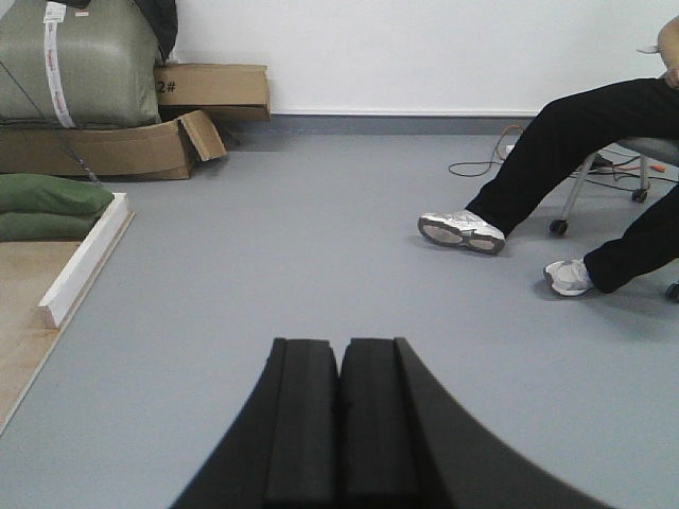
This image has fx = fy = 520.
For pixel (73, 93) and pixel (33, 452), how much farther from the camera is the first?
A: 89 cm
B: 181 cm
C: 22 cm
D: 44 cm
A
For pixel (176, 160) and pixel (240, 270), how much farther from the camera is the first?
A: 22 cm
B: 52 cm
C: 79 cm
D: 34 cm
B
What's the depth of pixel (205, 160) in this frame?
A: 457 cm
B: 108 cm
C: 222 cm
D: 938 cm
C
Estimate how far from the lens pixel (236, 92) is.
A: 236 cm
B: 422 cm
A
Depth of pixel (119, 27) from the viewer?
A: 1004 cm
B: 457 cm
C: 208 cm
C
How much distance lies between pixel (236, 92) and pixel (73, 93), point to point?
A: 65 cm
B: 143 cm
A
